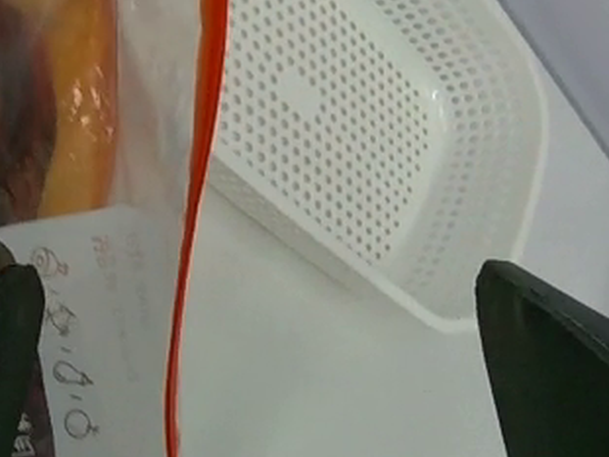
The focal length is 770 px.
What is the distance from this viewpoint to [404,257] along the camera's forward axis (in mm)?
595

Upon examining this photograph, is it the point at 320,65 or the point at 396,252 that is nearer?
the point at 320,65

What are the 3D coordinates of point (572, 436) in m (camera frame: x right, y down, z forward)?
(0.036, 0.028, 0.108)

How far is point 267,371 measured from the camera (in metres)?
0.513

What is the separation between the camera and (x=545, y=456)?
12.0cm

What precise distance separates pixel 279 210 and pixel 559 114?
1.487 feet

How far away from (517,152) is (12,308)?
519mm

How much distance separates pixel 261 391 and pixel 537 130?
28.7 cm

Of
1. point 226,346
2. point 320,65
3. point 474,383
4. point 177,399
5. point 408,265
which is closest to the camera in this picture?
point 177,399

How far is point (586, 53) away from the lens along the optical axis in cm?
76.4

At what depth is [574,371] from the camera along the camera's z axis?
0.107 meters

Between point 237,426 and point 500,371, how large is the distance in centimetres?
37.6

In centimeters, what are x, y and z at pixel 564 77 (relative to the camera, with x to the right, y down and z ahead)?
(26.8, -15.7, 80.1)

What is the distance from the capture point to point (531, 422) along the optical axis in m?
0.125

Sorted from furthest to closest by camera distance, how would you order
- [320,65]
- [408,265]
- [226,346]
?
1. [408,265]
2. [320,65]
3. [226,346]

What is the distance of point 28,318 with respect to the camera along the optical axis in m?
0.140

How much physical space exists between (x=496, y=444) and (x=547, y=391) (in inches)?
23.43

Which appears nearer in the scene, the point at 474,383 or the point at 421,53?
the point at 421,53

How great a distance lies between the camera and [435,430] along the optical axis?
623mm

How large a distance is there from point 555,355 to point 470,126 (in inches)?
20.96

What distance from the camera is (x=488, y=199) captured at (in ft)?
1.950

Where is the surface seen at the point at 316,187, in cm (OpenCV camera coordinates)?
(0.8, -3.0, 54.5)
